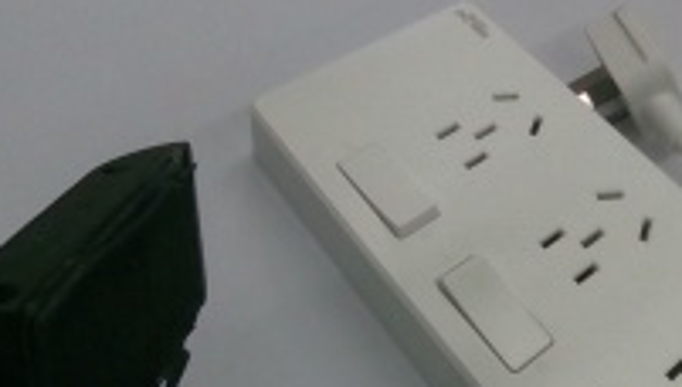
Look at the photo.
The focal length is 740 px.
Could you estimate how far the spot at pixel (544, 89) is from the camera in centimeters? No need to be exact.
22cm
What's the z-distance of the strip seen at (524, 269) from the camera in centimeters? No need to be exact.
19cm
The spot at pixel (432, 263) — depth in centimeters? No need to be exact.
19cm
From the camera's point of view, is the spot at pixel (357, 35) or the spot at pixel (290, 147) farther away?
The spot at pixel (357, 35)
